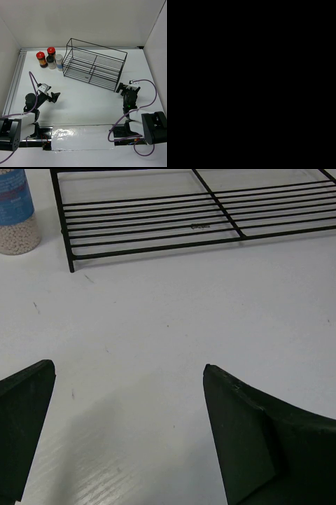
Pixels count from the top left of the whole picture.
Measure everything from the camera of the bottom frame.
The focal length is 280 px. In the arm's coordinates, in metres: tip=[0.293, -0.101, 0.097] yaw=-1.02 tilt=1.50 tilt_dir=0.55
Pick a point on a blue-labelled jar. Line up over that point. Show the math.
Blue-labelled jar: pixel (2, 208)
Spot straight below the gripper: (125, 422)
Error right in the image ≈ -0.130 m
Error up in the image ≈ 0.189 m
Image right, in the arm's axes = (cos(yaw), sin(yaw)) = (cos(-1.02), sin(-1.02)) = (0.523, -0.852)
Image up, in the arm's axes = (-sin(yaw), cos(yaw)) = (0.852, 0.523)
Move = error right · image right + error up · image up = -0.130 · (0.523, -0.852) + 0.189 · (0.852, 0.523) = (0.093, 0.210) m
Target = tip + move = (0.293, -0.101) + (0.093, 0.210) = (0.386, 0.109) m
Distance to move = √(0.093² + 0.210²) = 0.230 m
Lined up already (within 0.02 m)? 0.230 ≥ 0.02, so no
